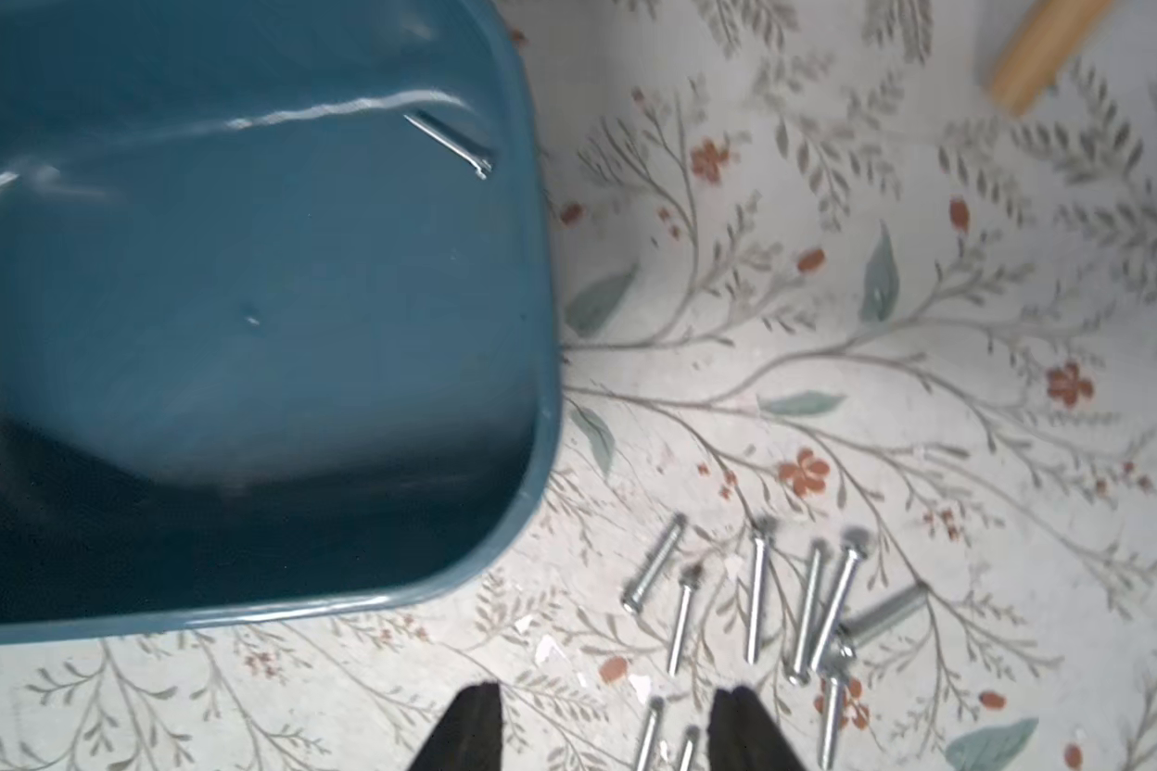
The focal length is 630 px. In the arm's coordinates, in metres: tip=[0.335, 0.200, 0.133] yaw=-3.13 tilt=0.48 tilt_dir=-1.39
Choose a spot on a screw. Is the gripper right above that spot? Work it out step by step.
Screw: pixel (634, 592)
Going straight down, the gripper lands at: (650, 520)
Offset right in the picture ≈ -0.005 m
Offset up in the picture ≈ -0.023 m
Picture right, in the arm's axes = (cos(yaw), sin(yaw)) = (cos(-3.13), sin(-3.13)) = (-1.000, -0.012)
Picture up, in the arm's axes = (-sin(yaw), cos(yaw)) = (0.012, -1.000)
Move = offset right × picture right + offset up × picture up = -0.005 × (-1.000, -0.012) + (-0.023) × (0.012, -1.000) = (0.005, 0.023) m
Target = tip + move = (0.335, 0.200) + (0.005, 0.023) = (0.340, 0.223) m
Distance to move = √(0.005² + 0.023²) = 0.024 m
Lined up (within 0.02 m)? 0.024 ≥ 0.02, so no
